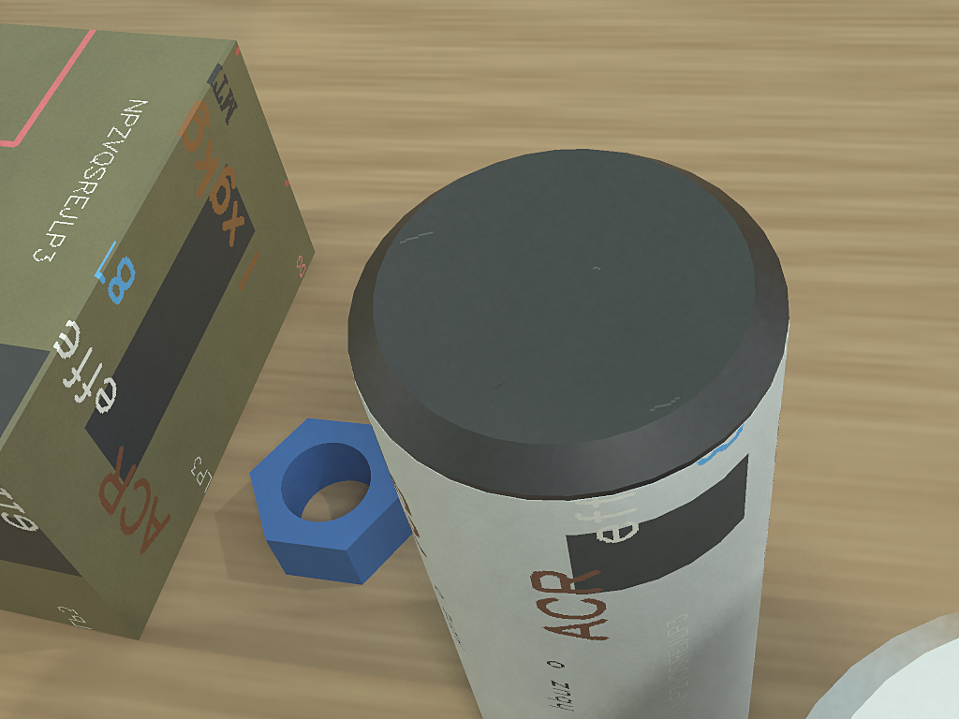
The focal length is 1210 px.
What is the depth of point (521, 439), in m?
0.131
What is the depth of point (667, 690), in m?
0.179
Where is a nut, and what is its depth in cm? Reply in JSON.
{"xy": [313, 471], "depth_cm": 28.4}
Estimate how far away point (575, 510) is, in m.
0.133
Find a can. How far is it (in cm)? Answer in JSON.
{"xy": [582, 428], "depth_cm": 13.0}
